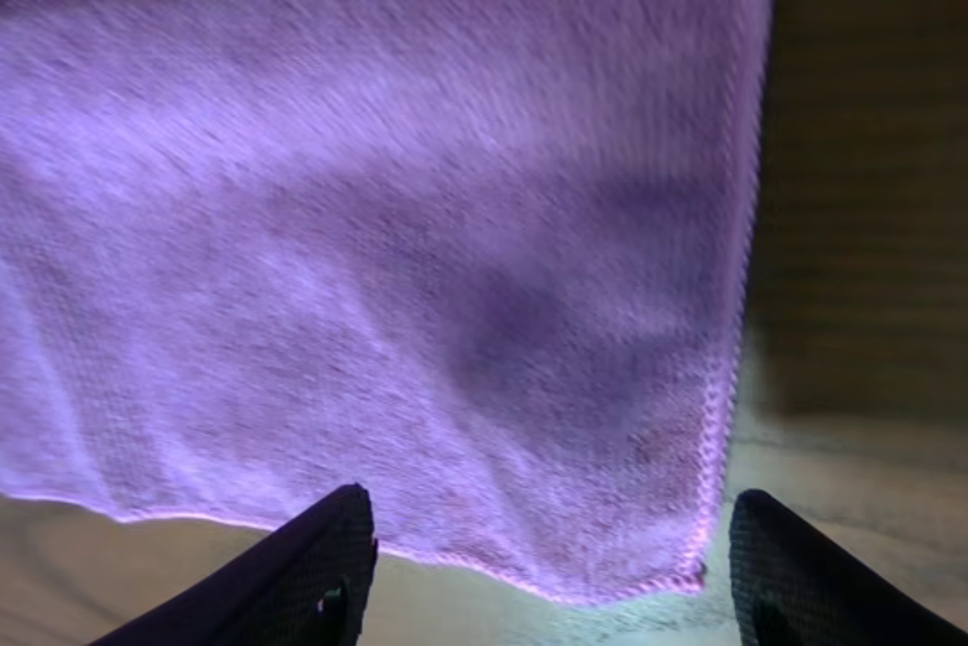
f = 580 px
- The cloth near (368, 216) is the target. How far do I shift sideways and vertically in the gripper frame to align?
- Left 38 millimetres, up 40 millimetres.
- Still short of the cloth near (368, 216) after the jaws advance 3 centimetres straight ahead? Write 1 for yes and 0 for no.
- 1
